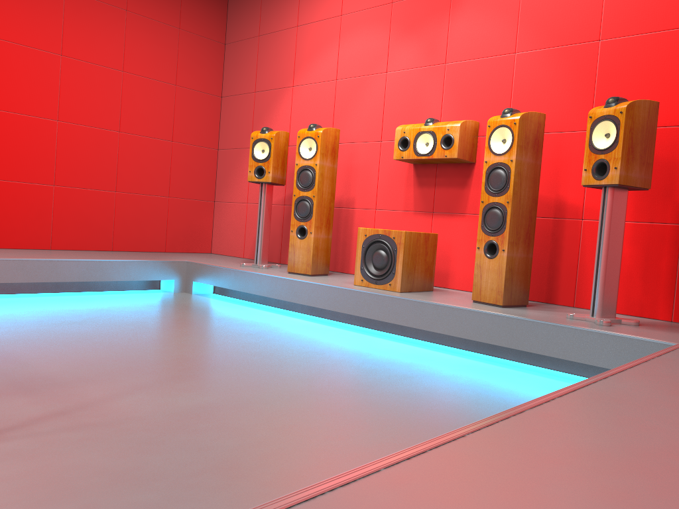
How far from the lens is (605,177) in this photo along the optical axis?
2.70 meters

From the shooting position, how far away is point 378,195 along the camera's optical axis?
431cm

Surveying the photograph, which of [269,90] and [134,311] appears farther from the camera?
[269,90]

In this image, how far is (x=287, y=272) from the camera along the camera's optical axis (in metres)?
4.25

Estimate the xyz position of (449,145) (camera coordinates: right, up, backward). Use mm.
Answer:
(696, 692, -3728)

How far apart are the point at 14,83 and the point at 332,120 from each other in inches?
92.6

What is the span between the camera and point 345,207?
14.9ft

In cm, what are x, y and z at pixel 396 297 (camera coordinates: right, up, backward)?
(31, -24, -321)

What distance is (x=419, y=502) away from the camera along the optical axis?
30.7 inches

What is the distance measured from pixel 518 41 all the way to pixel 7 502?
349cm

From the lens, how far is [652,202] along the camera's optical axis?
3081 millimetres

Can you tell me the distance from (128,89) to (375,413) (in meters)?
4.02

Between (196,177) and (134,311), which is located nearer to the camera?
(134,311)

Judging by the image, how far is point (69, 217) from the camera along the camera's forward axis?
467 centimetres

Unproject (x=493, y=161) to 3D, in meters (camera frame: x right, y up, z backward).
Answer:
(0.82, 0.50, -3.13)

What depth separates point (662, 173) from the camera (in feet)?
10.0

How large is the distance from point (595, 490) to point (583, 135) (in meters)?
2.85

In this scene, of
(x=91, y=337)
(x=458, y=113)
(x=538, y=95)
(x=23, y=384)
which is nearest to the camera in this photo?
(x=23, y=384)

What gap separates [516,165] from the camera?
3.03 metres

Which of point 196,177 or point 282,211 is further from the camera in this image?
point 196,177

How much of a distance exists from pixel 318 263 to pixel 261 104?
188 cm

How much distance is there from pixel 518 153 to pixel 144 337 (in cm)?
209

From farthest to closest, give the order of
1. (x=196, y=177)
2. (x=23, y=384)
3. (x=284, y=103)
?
(x=196, y=177), (x=284, y=103), (x=23, y=384)
